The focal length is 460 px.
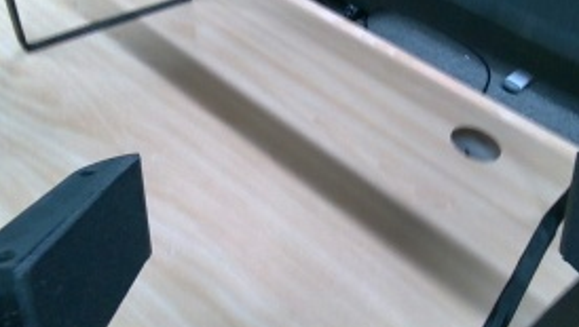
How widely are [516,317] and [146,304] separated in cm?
24.2

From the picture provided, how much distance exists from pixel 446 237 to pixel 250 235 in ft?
0.488

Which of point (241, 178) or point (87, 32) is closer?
point (241, 178)

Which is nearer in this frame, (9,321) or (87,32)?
(9,321)

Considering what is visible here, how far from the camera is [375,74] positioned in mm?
490

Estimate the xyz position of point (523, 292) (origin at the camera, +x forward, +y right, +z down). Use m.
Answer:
(0.326, 0.168, 0.093)

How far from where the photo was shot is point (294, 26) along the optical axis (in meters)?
0.536

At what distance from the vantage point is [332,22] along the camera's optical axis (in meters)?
0.558

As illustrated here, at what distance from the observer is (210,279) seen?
0.294 m

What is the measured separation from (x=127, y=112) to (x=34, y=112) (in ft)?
0.232

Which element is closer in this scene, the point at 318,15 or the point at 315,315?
the point at 315,315

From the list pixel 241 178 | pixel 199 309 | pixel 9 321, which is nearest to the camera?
pixel 9 321

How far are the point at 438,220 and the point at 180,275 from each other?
198mm

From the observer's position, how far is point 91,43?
0.452 m

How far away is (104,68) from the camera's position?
42.7 centimetres

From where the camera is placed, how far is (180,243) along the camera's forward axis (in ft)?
1.015

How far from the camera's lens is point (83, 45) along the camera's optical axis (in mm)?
449

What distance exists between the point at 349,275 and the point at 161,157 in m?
0.169

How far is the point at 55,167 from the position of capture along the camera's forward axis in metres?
0.338

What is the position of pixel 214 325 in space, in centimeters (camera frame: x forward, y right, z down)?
(27.4, -4.3, 9.4)

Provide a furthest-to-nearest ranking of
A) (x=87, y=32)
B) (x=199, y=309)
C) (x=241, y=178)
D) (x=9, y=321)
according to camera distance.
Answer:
(x=87, y=32) > (x=241, y=178) > (x=199, y=309) > (x=9, y=321)

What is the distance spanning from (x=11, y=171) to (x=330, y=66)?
307 millimetres

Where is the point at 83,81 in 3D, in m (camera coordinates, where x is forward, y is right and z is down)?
(0.411, -0.183, -0.074)
